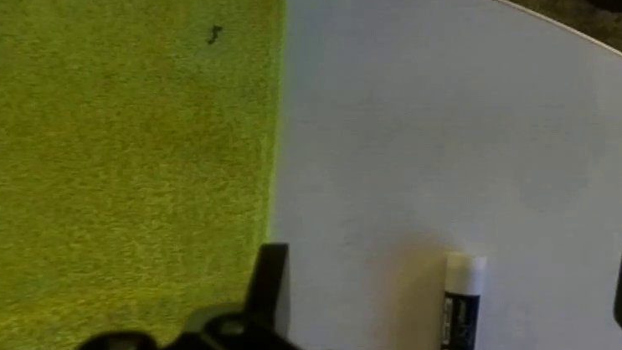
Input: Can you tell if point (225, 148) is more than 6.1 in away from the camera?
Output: yes
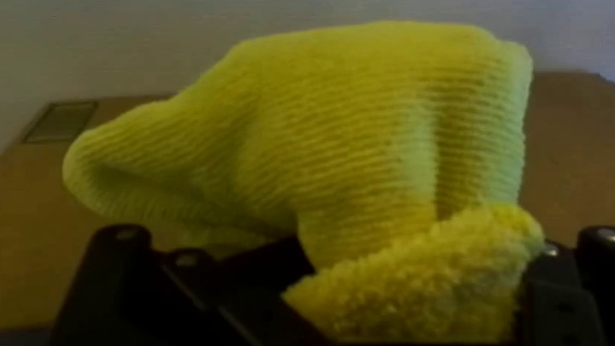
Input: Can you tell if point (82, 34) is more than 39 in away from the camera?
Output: no
